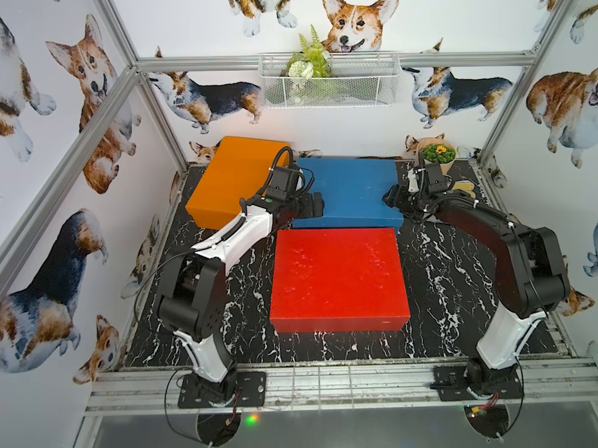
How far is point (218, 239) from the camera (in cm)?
53.7
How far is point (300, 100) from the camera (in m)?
0.914
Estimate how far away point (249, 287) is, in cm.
92.1
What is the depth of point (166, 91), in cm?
102.9
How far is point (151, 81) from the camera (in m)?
0.995
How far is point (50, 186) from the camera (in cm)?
62.4
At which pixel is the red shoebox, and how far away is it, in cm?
(355, 280), 79.2 cm
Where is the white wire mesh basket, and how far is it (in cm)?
(288, 80), 85.5 cm
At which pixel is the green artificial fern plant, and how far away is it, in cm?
(311, 62), 84.0 cm
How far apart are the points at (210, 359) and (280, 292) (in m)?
0.242
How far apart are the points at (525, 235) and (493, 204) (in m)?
0.656
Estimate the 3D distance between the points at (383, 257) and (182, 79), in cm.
82.0
